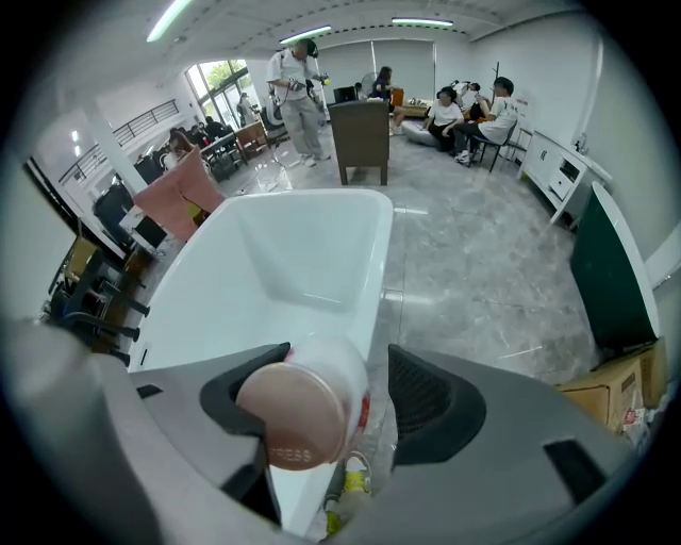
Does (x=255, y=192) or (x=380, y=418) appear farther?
(x=255, y=192)

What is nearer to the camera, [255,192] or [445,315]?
[445,315]

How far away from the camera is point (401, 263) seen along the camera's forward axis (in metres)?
0.971

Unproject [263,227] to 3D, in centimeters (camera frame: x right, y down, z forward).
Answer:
(-32.3, -17.9, 61.8)

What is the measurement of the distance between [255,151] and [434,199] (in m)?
4.392

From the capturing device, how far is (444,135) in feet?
5.576

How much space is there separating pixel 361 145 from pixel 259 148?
3.799 meters

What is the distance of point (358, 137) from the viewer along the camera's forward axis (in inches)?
45.19

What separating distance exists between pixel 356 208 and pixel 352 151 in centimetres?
120.3

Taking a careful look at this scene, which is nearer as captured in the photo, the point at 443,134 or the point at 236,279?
the point at 236,279

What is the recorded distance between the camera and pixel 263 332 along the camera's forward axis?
2.445 ft

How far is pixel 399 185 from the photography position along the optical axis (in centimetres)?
145.7

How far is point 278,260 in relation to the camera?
697 millimetres

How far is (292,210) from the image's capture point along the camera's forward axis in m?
0.528

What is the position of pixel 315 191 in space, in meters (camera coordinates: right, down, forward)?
(-0.081, -0.251, 0.475)

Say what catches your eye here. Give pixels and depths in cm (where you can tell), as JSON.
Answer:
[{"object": "bottle", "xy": [304, 410]}, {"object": "bathtub", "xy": [287, 257], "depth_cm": 66.8}]

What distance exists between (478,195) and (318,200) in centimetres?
173.5

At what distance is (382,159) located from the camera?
1.268m
